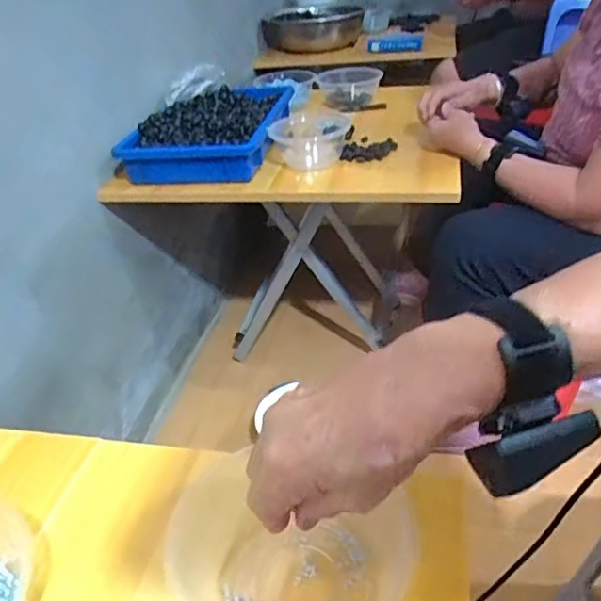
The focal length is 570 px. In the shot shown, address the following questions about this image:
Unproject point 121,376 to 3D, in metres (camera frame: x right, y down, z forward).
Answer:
(-0.347, 0.148, 1.114)

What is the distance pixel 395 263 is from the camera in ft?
4.87

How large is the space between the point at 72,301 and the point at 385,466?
0.77m

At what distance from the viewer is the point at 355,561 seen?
37.1cm

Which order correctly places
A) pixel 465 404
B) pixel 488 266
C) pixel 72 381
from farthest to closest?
pixel 72 381
pixel 488 266
pixel 465 404

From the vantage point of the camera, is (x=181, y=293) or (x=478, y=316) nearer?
(x=478, y=316)

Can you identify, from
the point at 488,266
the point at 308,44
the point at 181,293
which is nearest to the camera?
the point at 488,266

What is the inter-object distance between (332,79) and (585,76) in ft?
1.97

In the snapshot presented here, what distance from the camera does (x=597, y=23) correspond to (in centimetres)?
88.6

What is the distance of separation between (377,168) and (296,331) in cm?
55.2

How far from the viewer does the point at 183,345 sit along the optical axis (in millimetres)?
1360

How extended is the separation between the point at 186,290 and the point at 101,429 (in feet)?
1.44

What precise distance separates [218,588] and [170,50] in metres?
1.25

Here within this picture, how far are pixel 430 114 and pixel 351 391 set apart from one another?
82.4 cm

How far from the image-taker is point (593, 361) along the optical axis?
29.8cm

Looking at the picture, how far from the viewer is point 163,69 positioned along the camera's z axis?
1.22 m

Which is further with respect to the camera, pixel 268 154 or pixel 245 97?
pixel 245 97

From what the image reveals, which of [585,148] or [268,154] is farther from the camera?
[268,154]

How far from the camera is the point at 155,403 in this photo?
1.24m

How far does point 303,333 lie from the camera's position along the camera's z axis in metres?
1.41

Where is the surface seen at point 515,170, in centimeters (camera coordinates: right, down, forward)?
(32.4, -19.7, 86.2)

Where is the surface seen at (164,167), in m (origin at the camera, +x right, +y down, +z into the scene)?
(-0.229, -0.225, 0.965)

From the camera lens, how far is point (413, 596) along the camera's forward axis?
0.34 metres
